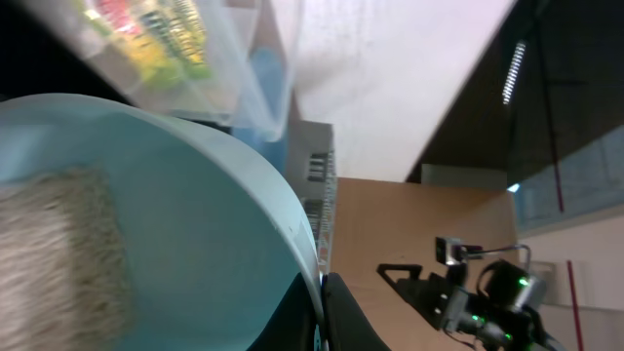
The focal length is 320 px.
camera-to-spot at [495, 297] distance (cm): 48
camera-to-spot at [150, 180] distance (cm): 13
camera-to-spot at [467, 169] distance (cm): 130
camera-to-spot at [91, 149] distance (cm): 11
